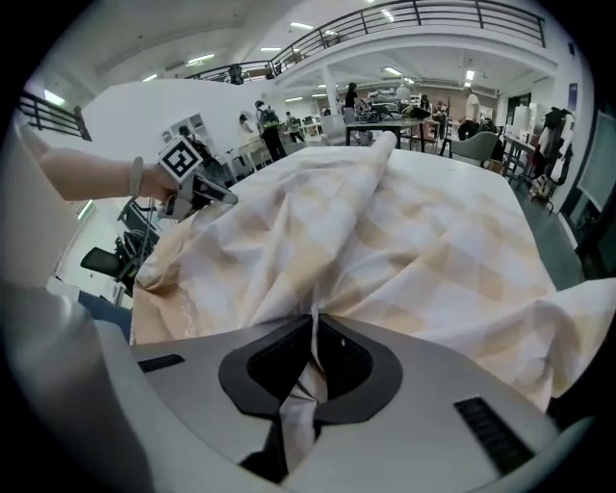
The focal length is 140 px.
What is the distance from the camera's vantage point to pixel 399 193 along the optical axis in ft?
0.686

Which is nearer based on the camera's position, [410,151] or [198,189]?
[198,189]

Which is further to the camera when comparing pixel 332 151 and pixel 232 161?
pixel 232 161

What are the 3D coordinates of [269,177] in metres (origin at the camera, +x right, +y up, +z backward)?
(-0.135, 0.197, -0.389)

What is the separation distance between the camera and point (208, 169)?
6.714ft

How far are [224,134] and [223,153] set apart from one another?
45.6 cm

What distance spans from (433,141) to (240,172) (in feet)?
12.400

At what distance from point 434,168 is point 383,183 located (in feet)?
0.506

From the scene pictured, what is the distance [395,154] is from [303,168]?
9.91 inches

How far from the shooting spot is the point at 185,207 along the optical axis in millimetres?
244

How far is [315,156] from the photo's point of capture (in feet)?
1.399

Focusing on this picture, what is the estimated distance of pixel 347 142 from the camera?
1.264 metres

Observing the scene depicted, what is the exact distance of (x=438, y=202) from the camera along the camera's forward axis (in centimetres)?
17.6

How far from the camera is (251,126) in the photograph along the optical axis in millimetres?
2816

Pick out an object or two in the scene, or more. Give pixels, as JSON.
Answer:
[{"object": "tablecloth", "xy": [385, 230]}]

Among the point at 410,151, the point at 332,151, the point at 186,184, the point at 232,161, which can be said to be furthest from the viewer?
the point at 232,161

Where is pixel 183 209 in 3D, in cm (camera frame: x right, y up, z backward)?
(-28.7, 7.7, -24.3)

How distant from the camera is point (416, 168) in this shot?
0.252 meters
